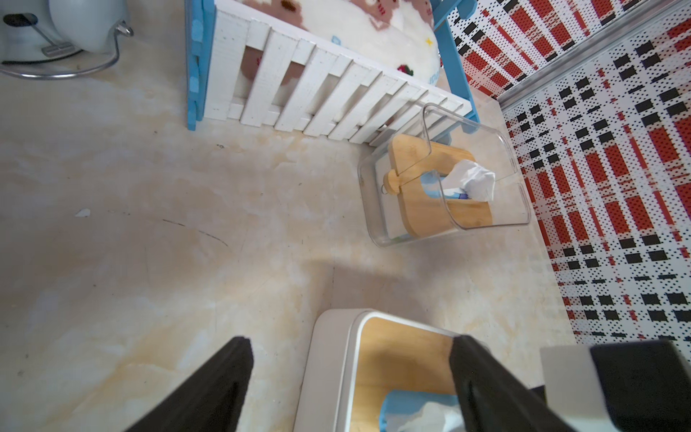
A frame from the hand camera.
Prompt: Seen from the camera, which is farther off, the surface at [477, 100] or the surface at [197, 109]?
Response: surface at [477, 100]

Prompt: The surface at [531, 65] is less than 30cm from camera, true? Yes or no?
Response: no

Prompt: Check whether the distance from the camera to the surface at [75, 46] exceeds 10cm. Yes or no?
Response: yes

